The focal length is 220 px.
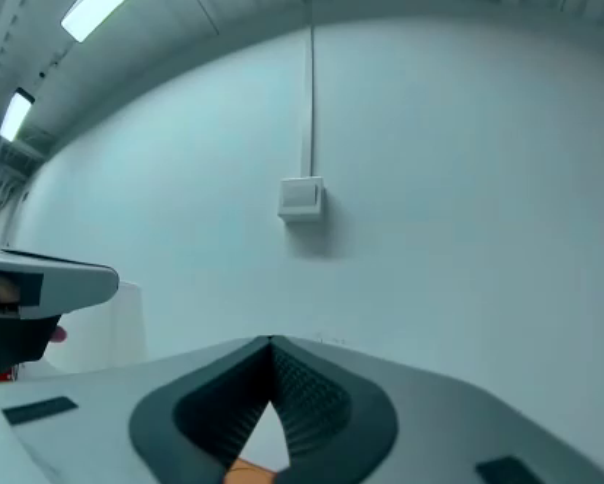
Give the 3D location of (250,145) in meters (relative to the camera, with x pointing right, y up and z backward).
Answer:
(-0.156, 0.302, -0.637)

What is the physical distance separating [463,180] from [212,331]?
0.679m

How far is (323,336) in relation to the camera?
43.1 cm

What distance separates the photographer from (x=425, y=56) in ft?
1.939

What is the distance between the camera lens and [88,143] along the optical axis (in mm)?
1143

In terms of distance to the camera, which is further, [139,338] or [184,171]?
[184,171]

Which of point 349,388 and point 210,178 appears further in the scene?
point 210,178

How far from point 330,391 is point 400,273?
1.335 feet

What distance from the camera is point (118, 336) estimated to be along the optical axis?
297 mm

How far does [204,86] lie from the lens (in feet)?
2.794

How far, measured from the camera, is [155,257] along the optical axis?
59.7 cm

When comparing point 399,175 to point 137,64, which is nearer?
point 399,175

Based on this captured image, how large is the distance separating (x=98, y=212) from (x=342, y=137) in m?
1.096

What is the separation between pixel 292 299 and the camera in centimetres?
46.6

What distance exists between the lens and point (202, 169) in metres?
0.660

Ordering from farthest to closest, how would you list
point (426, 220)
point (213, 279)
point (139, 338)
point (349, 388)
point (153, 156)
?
1. point (153, 156)
2. point (213, 279)
3. point (426, 220)
4. point (139, 338)
5. point (349, 388)

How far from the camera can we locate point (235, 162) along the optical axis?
2.064ft

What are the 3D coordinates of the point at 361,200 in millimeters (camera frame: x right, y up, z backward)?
(135, 93, -498)

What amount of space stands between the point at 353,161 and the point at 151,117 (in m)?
1.111

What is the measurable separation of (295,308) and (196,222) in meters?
0.378

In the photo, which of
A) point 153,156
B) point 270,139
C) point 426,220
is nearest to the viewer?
point 426,220

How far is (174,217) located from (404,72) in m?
0.887

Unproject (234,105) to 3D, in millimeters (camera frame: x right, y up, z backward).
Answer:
(-248, 524, -731)
